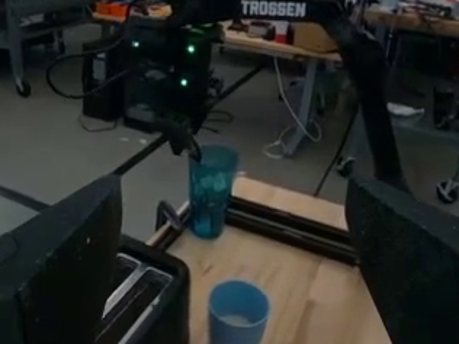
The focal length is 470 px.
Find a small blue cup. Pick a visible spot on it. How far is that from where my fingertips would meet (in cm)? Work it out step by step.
Where the fingertips would meet: at (244, 201), depth ≈ 11.0 cm
Small blue cup: at (237, 305), depth ≈ 61.8 cm
Ahead = object depth - fingertip depth = 61.8 - 11.0 = 50.8 cm
Right of the fingertips ≈ 3.8 cm
Down from the fingertips ≈ 22.6 cm
Total distance = √(ahead² + right² + down²) = √(50.8² + 3.8² + 22.6²) = 55.7 cm
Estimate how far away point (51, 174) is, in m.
2.725
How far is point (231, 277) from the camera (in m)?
0.782
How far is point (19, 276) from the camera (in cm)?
6.2
